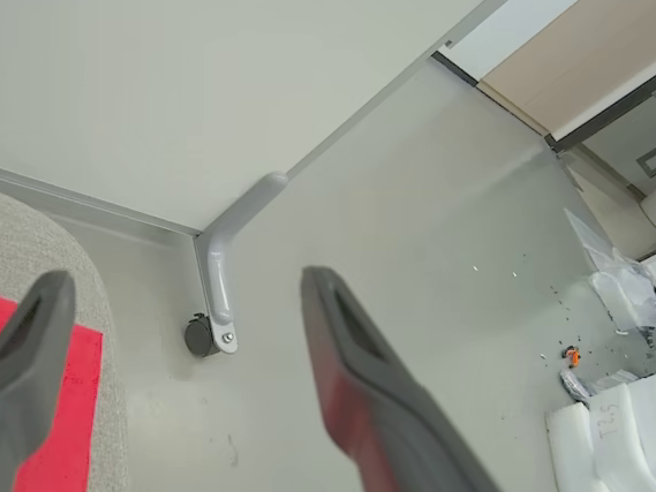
**Question:** Tell me the distance from the viewpoint to point (117, 59). Roughly is fine. Reply in plain English.
**Answer:** The distance from the camera to point (117, 59) is 0.58 m.

**Question:** How far does the pale partition wall seen at (4, 0) lie from the point of view of this shot? Roughly is fine. Reply in plain English.
**Answer:** Seen from the camera, the pale partition wall seen at (4, 0) lies at a depth of 0.48 m.

**Question:** What's the 3D distance point (256, 138) to point (117, 59)? Roughly is fine. Reply in plain English.
**Answer:** Going straight from point (256, 138) to point (117, 59) covers 0.23 m.

**Question:** Let me know the depth of point (15, 16). Roughly is fine. Reply in plain English.
**Answer:** In this image, the depth of point (15, 16) is roughly 0.50 m.

